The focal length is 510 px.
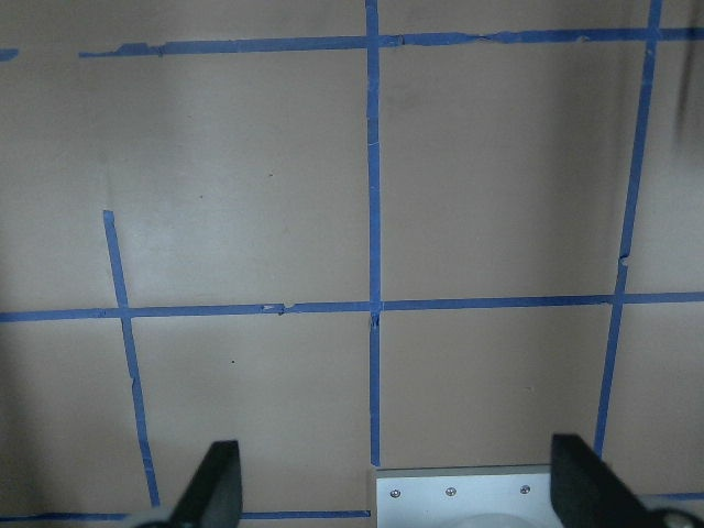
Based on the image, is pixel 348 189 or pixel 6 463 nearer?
pixel 348 189

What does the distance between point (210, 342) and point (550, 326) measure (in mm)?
336

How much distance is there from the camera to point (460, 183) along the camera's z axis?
0.464 m

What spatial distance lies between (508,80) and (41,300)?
48.0 cm

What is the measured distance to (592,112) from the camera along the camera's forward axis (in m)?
0.447

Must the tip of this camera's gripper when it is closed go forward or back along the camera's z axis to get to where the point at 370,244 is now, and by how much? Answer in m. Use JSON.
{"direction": "forward", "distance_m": 0.320}

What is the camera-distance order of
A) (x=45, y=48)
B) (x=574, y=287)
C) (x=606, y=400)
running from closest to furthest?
(x=45, y=48), (x=574, y=287), (x=606, y=400)

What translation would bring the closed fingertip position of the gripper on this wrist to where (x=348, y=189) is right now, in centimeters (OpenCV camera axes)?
(-1.7, -12.5, 30.5)

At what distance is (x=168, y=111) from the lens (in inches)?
17.52

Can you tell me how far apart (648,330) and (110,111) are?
0.545m

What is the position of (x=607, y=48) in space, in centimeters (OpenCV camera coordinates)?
(21.5, -18.2, 43.2)

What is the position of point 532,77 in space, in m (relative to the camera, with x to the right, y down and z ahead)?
(0.153, -0.160, 0.438)

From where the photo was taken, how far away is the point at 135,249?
0.481m

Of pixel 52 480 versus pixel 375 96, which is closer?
pixel 375 96

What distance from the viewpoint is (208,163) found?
0.458 metres

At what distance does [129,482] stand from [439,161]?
47.1 cm

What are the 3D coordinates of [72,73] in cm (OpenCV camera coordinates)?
(-24.1, -16.3, 43.5)

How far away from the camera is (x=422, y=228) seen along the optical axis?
476 mm

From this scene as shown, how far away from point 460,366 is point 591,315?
13.7 centimetres

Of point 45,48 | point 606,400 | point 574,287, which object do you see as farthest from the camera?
point 606,400

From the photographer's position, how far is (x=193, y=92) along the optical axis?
0.441m

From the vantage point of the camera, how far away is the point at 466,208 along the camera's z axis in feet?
1.545

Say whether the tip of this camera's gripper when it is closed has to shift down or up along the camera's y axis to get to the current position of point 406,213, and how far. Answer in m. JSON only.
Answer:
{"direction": "up", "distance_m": 0.104}

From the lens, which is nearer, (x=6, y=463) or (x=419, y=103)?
(x=419, y=103)

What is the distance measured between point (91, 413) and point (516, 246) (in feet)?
1.513

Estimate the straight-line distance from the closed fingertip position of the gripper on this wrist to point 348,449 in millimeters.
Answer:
410

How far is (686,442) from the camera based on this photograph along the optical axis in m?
0.545
